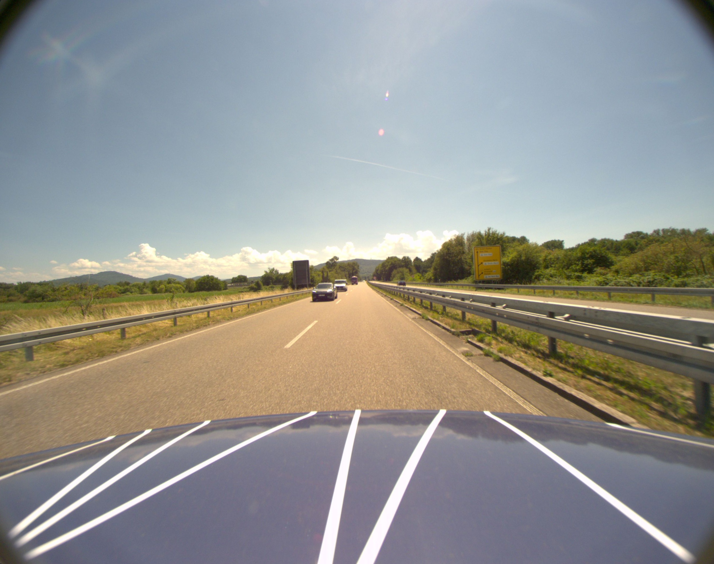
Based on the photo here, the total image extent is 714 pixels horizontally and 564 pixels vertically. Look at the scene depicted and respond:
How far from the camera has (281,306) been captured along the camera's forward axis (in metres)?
18.1

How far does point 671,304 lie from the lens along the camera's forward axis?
11886 millimetres

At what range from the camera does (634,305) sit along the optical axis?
12.2m

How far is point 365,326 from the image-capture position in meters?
9.30

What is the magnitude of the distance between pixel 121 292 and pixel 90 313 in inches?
90.4

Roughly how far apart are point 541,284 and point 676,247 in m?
9.17

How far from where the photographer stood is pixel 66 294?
16.2m

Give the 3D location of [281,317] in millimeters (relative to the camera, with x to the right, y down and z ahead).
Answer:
(-3772, 1625, 12338)

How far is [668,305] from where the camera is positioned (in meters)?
11.4

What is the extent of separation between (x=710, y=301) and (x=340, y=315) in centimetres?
1474

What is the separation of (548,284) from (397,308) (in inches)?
769

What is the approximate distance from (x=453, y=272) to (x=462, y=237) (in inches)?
345

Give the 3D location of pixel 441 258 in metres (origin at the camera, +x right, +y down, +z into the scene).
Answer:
(16.41, -5.15, 49.55)

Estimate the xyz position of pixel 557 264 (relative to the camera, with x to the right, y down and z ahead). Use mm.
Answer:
(24627, -2521, 31078)

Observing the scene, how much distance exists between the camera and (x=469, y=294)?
2636cm

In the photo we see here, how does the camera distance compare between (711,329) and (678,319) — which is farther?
(678,319)

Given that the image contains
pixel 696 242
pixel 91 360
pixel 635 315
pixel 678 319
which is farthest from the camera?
pixel 696 242

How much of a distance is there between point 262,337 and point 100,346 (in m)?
4.03

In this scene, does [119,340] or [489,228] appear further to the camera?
[489,228]

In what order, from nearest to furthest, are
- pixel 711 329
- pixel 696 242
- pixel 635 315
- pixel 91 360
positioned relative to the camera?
pixel 91 360 < pixel 711 329 < pixel 635 315 < pixel 696 242

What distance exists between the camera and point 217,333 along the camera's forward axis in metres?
8.86

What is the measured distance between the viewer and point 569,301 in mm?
15676

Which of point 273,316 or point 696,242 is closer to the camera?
point 273,316
